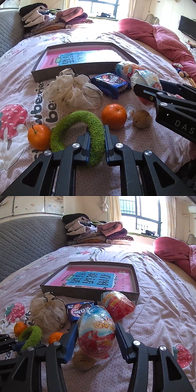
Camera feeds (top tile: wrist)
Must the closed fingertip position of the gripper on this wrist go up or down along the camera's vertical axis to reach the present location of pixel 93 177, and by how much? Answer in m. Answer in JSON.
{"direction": "down", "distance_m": 0.057}

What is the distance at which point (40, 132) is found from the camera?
10.3cm

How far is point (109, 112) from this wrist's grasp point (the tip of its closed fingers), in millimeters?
26

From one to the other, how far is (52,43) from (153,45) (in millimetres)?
793

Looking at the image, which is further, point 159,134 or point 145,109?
point 145,109

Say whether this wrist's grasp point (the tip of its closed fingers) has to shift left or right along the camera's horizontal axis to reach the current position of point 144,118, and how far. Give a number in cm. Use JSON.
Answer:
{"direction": "right", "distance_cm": 7.5}

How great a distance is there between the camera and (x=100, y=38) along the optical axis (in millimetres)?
519

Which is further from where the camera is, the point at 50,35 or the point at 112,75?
the point at 50,35

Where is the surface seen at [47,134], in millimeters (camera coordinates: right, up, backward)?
(-71, -49, -108)

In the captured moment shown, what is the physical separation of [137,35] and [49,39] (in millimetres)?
751

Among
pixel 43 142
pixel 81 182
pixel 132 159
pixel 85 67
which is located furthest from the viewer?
pixel 85 67

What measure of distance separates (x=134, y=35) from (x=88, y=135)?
37.29 inches

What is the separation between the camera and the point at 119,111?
131 mm

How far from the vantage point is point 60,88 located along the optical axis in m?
0.13

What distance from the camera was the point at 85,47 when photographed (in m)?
0.37

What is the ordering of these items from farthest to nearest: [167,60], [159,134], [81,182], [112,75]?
[167,60], [112,75], [159,134], [81,182]

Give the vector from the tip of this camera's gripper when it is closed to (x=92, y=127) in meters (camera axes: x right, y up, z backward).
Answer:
(-0.007, 0.010, 0.030)

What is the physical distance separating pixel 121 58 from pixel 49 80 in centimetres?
25.4

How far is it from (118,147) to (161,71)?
14.73 inches

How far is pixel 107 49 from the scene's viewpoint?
0.37 metres

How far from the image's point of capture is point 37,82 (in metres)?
0.20

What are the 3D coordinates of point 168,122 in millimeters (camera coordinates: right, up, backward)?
(63, -21, -63)

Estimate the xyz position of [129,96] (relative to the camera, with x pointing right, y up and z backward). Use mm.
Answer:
(65, 4, -186)

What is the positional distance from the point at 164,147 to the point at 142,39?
3.022ft

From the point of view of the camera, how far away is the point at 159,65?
0.34m

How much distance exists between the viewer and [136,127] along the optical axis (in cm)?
14.3

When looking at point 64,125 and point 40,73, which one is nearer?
point 64,125
